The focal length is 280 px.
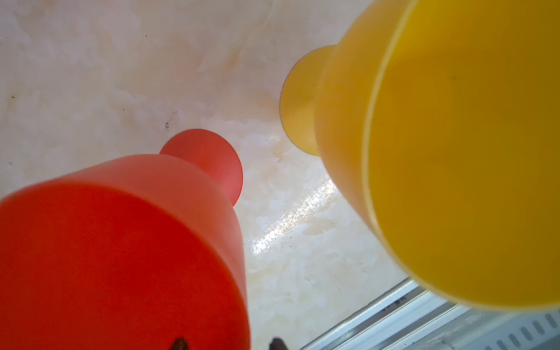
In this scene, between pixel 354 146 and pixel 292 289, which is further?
pixel 292 289

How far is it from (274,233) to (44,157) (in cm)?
20.9

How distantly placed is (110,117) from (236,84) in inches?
4.11

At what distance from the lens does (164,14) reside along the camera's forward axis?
19.6cm

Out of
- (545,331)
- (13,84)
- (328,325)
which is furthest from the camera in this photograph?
(545,331)

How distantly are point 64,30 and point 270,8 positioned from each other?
15.4 cm

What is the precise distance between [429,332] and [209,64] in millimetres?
302

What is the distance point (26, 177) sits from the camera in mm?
205

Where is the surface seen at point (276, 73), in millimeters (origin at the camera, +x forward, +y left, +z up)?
(215, 5, 70)

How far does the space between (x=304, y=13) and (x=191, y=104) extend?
10.1 centimetres

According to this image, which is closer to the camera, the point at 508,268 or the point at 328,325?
the point at 508,268

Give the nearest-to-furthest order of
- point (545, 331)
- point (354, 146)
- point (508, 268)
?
point (354, 146) < point (508, 268) < point (545, 331)

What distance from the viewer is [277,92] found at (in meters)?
0.218

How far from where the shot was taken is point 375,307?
27.3 centimetres

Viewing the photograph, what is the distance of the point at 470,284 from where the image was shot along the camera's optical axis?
0.079 m

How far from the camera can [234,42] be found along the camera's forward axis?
20.6 centimetres

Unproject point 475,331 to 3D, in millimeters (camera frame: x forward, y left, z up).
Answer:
(289, -178, -138)

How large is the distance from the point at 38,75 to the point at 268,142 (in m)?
0.189

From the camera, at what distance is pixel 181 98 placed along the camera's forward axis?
0.687 feet

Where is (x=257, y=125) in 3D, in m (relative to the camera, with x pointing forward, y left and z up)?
(0.222, 0.020, 0.036)

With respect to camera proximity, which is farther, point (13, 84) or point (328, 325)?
point (328, 325)

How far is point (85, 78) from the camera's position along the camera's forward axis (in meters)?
0.196

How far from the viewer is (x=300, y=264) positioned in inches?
10.03
